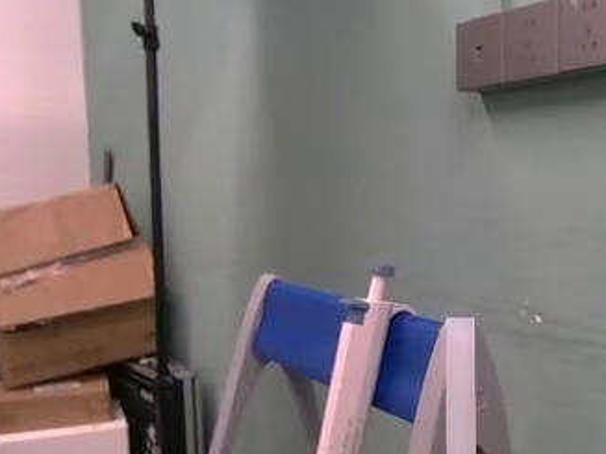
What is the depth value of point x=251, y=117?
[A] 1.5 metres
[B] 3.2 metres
[A] 1.5 metres
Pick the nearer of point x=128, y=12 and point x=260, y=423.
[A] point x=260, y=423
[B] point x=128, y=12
[A] point x=260, y=423
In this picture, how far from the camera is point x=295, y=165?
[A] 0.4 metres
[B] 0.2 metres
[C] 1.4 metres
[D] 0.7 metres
[C] 1.4 metres
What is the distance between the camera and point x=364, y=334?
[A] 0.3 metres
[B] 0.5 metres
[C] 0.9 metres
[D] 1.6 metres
[B] 0.5 metres
